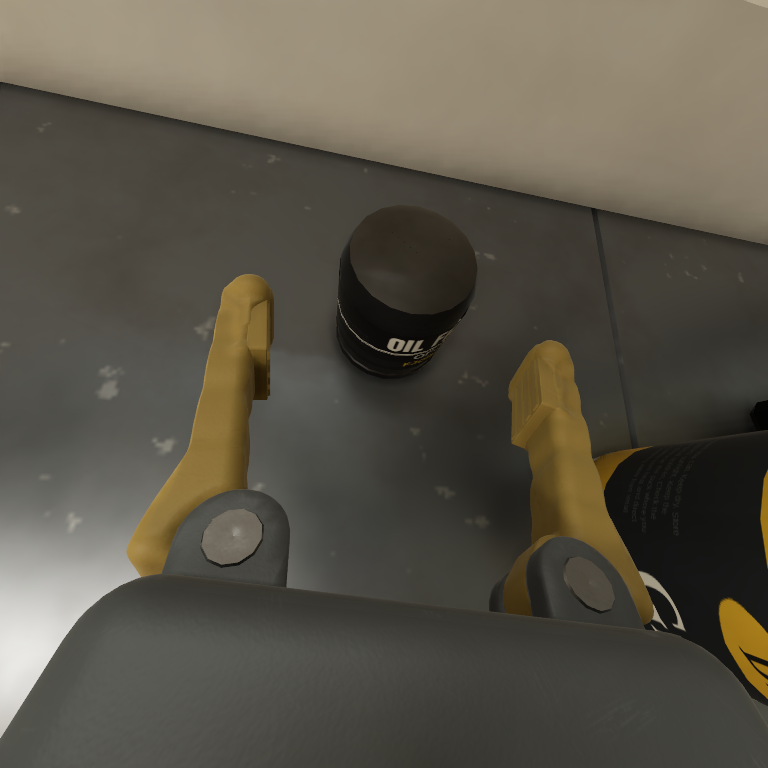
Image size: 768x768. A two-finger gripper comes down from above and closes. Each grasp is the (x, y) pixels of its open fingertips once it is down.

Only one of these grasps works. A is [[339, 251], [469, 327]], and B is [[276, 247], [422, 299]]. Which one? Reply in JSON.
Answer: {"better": "A", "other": "finger_hits_object"}

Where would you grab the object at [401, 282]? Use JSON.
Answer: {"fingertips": [[330, 265], [473, 319]]}

